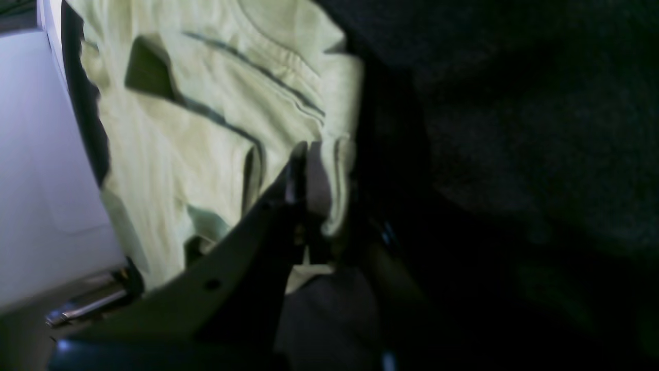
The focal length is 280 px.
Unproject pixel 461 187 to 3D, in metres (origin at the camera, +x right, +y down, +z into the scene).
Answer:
(0.038, 0.001, 0.083)

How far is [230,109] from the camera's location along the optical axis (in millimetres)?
148

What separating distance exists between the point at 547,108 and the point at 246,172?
12.8cm

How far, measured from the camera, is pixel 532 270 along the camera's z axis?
0.074m

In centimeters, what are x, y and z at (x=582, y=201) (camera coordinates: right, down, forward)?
(5.8, 0.4, 6.4)

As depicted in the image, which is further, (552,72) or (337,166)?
(337,166)

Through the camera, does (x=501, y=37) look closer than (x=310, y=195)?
Yes

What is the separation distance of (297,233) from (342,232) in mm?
15

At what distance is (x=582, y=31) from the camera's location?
0.183 feet

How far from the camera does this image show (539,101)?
6.4 cm

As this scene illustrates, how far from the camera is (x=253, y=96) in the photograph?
0.136 m

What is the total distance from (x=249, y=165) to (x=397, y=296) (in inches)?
4.22

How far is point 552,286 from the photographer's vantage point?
7.3cm

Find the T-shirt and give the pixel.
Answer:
(206, 103)

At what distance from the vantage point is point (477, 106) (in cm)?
7.3

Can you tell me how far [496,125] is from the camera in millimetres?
71

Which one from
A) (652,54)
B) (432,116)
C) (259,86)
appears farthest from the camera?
(259,86)

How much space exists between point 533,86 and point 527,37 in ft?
0.035
